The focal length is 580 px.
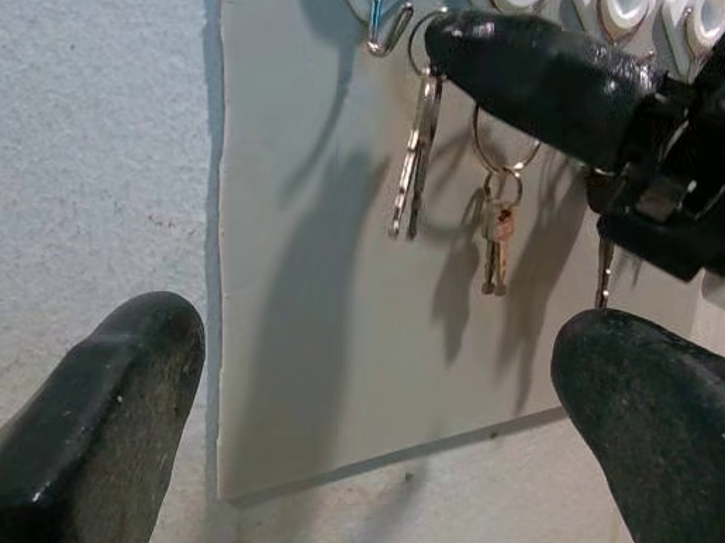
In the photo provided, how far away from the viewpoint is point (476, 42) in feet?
0.54

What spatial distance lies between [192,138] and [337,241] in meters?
0.07

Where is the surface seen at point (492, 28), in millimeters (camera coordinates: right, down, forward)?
(37, -69, 163)

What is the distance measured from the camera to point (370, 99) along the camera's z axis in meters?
0.21

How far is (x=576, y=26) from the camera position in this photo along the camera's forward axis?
244 mm

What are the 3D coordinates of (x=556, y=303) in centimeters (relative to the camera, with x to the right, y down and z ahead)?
(9.7, 1.6, 28.9)

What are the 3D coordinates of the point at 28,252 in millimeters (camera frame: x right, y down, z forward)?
(-100, -6, 168)

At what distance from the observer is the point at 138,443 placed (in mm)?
70

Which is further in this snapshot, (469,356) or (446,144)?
(469,356)

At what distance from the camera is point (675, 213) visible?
5.90 inches

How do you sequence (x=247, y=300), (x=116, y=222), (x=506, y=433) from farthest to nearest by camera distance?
(x=506, y=433) → (x=247, y=300) → (x=116, y=222)

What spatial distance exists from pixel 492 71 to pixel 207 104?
0.292 feet

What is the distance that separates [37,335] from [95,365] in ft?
0.41

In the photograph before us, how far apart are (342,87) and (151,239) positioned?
0.277 ft

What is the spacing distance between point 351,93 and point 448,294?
0.10 metres

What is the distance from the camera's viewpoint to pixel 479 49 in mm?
165

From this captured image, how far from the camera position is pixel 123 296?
0.607 feet

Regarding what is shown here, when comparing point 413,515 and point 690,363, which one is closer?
point 690,363

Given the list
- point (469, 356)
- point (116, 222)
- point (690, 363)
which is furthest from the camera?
point (469, 356)

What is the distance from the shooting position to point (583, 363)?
0.314ft

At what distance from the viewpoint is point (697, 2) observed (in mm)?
275

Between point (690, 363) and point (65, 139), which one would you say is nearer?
point (690, 363)

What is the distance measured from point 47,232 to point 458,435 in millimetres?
205
